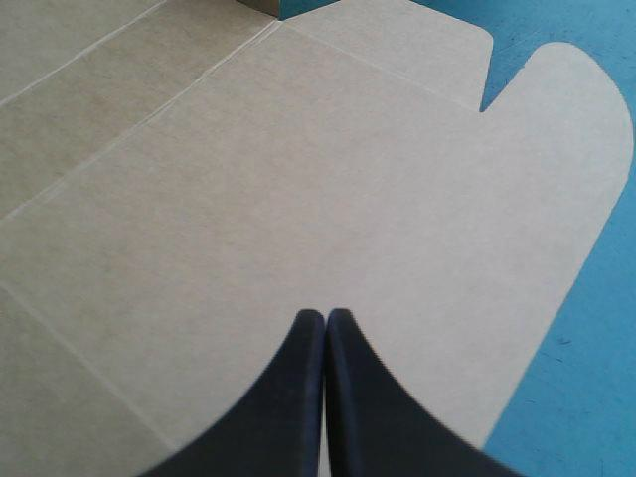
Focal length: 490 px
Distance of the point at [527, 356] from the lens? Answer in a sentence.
In camera coordinates, the point at [527, 356] has a depth of 25.3 cm.
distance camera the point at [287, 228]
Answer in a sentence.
The camera sees the point at [287, 228] at a depth of 29.2 cm.
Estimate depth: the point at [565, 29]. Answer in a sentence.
From the lens, the point at [565, 29] is about 41.2 cm away.
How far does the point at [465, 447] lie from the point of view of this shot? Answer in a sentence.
The depth of the point at [465, 447] is 6.7 cm.
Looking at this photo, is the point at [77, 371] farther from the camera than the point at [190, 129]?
no
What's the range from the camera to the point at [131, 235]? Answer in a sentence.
In camera coordinates, the point at [131, 235] has a depth of 28.5 cm.
